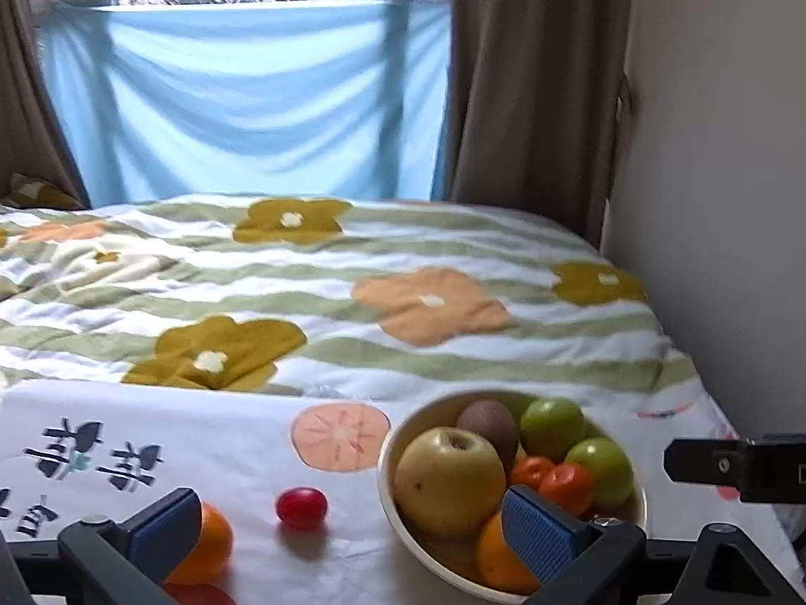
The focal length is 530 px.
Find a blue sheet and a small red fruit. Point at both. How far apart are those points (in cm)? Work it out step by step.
Blue sheet: pixel (276, 99), depth ≈ 145.6 cm
Small red fruit: pixel (303, 508), depth ≈ 34.4 cm
Gap in the image plane ≈ 97.0 cm
Depth gap = 145.6 - 34.4 = 111.2 cm
Distance = √(gap in the image plane² + depth gap²) = √(97.0² + 111.2²) = 147.6 cm
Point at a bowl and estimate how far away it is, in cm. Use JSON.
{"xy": [448, 558], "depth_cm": 32.0}
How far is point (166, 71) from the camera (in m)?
1.374
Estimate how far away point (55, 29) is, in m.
1.225
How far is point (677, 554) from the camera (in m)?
0.086
